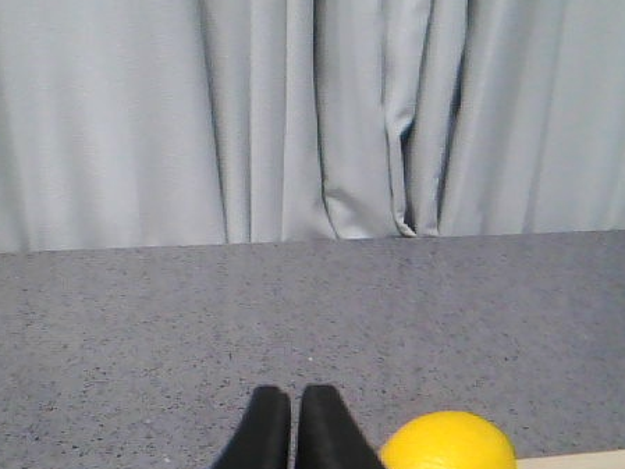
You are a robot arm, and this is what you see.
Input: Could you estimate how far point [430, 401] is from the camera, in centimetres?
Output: 52.5 cm
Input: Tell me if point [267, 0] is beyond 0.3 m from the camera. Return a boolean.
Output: true
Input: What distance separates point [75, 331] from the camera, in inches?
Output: 22.6 in
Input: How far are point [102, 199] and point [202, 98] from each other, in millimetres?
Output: 146 mm
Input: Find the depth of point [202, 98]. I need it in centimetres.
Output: 65.2 cm
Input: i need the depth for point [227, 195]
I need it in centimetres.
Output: 71.1 cm
